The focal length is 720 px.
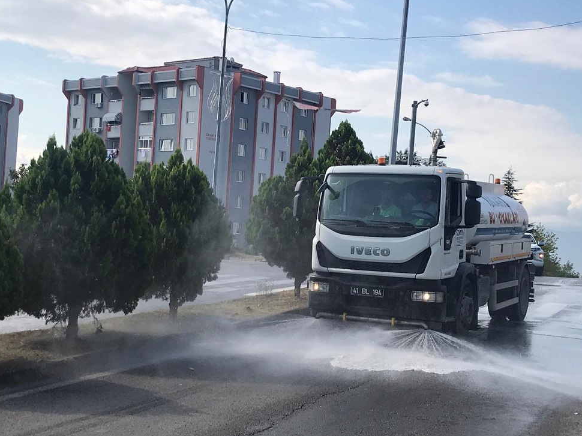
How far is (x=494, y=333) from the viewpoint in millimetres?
12995

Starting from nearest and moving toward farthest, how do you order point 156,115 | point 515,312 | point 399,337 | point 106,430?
point 106,430 → point 399,337 → point 515,312 → point 156,115

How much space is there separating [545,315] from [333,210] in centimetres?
817

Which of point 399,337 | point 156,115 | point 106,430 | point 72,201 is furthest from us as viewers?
point 156,115

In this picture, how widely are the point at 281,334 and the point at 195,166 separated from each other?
2990 millimetres

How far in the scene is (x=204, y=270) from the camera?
11.5m

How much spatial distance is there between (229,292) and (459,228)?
28.3 ft

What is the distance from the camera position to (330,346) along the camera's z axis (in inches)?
415

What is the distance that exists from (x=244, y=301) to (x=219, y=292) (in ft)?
9.42

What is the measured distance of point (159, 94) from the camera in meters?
63.8

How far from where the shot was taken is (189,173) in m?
11.4

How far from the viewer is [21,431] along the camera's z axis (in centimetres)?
570

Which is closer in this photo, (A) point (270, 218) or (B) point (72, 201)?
(B) point (72, 201)

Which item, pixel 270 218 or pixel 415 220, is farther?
pixel 270 218

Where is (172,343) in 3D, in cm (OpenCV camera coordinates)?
(-165, 175, 1000)

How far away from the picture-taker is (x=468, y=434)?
6237 mm

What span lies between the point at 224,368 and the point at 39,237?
8.84 ft

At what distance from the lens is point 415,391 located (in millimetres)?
7857

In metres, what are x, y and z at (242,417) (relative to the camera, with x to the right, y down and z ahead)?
(-0.43, 1.78, 6.40)

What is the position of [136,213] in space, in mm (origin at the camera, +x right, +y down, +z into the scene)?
(-1957, -53, 9117)

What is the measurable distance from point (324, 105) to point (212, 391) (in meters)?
65.7

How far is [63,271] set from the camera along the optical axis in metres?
8.51
